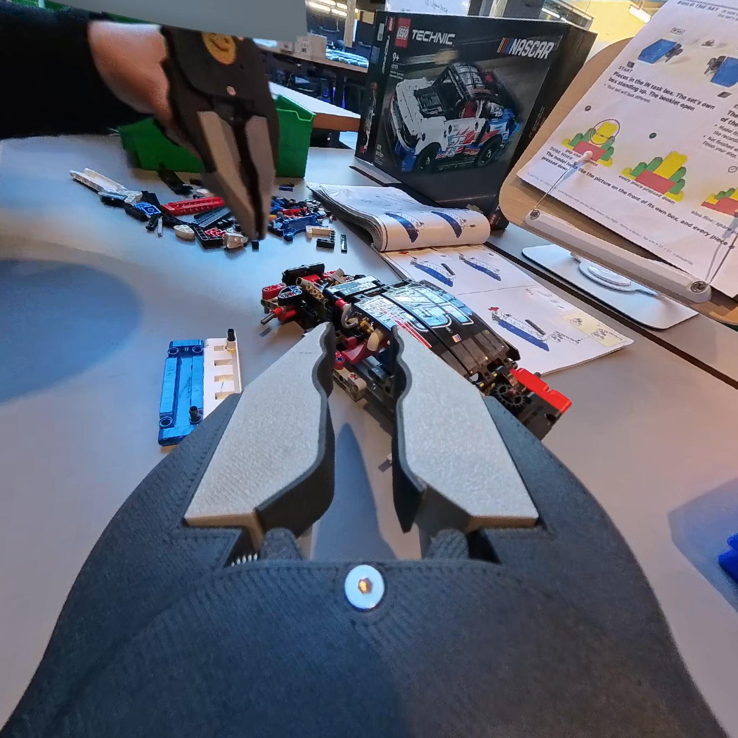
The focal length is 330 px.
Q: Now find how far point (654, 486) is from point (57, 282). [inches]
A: It's about 19.7 in.
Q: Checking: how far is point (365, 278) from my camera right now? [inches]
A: 10.7 in, roughly.
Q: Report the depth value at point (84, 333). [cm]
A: I'd estimate 24.3 cm.
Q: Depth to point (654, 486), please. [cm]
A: Close to 24.0 cm.
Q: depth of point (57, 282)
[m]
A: Somewhere near 0.278 m.
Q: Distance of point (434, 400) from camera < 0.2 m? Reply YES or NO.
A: YES
